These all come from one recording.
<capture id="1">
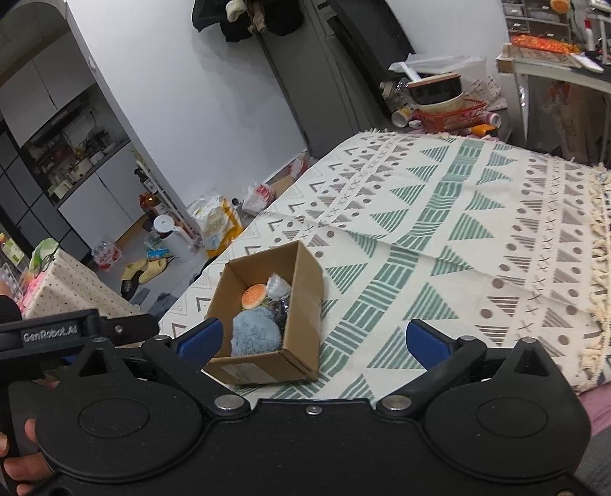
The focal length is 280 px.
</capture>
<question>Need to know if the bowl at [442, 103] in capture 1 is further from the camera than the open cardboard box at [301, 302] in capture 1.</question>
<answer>Yes</answer>
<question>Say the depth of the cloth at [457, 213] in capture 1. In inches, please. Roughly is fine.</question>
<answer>18</answer>
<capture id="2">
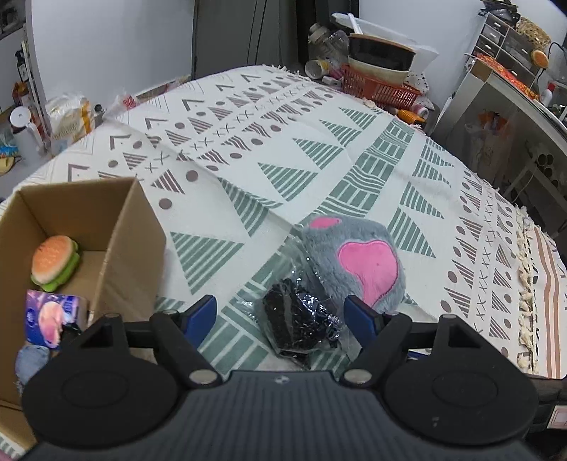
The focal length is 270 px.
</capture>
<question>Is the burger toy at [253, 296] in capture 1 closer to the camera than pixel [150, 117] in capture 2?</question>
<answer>No</answer>
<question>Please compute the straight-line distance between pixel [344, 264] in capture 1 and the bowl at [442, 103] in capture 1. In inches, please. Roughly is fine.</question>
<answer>20</answer>
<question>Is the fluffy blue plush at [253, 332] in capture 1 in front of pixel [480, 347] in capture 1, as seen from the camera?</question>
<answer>No</answer>
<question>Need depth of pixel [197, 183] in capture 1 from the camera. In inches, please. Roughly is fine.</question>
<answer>56</answer>
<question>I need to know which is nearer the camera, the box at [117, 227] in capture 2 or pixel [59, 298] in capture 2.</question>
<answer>box at [117, 227] in capture 2</answer>
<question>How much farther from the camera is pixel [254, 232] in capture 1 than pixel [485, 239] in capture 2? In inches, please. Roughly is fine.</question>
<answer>15</answer>
